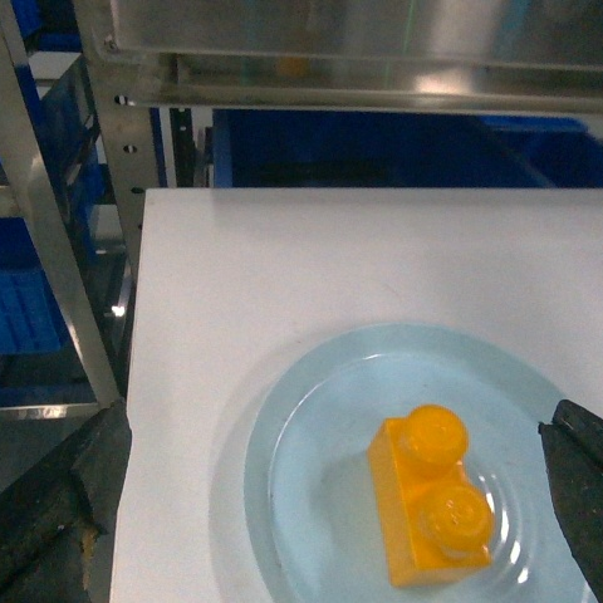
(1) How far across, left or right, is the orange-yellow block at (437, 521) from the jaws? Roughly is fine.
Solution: Right 5 cm
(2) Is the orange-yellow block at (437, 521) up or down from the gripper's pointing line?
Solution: Down
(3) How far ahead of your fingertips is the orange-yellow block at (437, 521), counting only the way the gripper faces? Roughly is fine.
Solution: Approximately 5 cm
